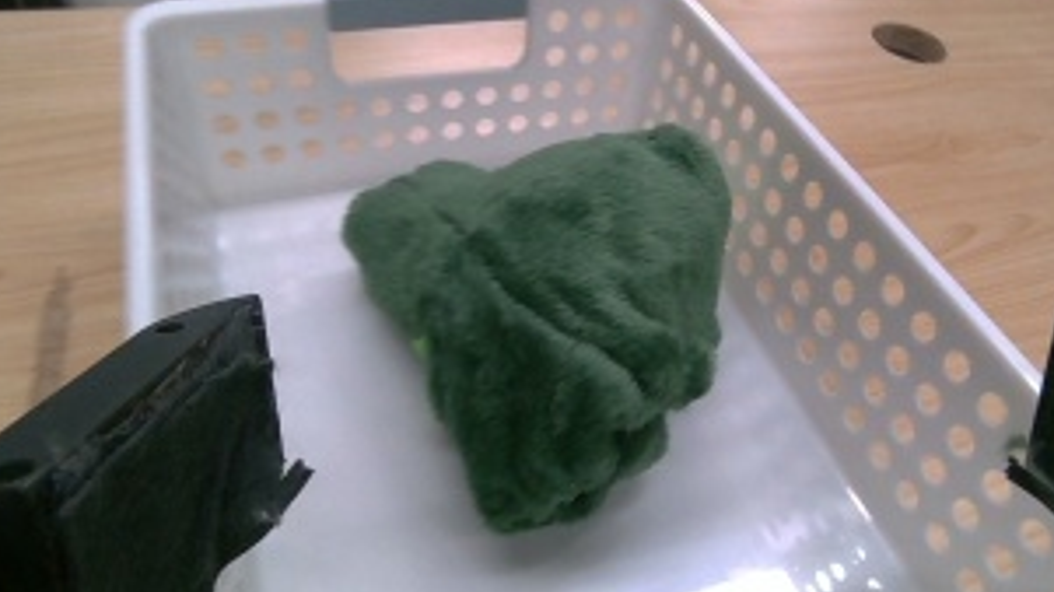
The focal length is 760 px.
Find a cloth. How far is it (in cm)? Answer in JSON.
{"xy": [569, 313], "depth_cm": 19.7}
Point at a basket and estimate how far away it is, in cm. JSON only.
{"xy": [148, 155], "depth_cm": 20.7}
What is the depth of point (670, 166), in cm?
24.7
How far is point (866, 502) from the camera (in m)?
0.25
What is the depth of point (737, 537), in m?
0.24
